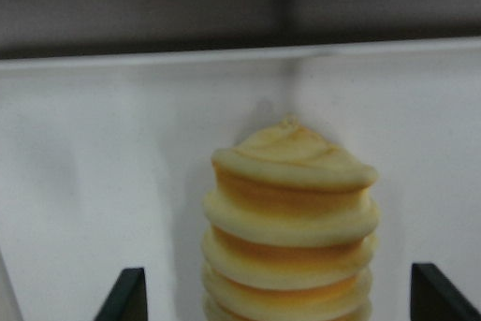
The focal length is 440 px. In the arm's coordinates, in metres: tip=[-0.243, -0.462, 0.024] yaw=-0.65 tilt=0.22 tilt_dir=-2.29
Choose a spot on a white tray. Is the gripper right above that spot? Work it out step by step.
White tray: pixel (82, 174)
Going straight down, the gripper lands at: (275, 274)
Error right in the picture ≈ -0.077 m
Error up in the picture ≈ 0.029 m
Picture right, in the arm's axes = (cos(yaw), sin(yaw)) = (cos(-0.65), sin(-0.65)) = (0.796, -0.605)
Picture up, in the arm's axes = (-sin(yaw), cos(yaw)) = (0.605, 0.796)
Move = error right * picture right + error up * picture up = -0.077 * (0.796, -0.605) + 0.029 * (0.605, 0.796) = (-0.044, 0.070) m
Target = tip + move = (-0.243, -0.462) + (-0.044, 0.070) = (-0.287, -0.392) m
Length of the move = sqrt((-0.044)^2 + 0.070^2) = 0.083 m
Lined up (within 0.02 m)? 0.083 >= 0.02, so no
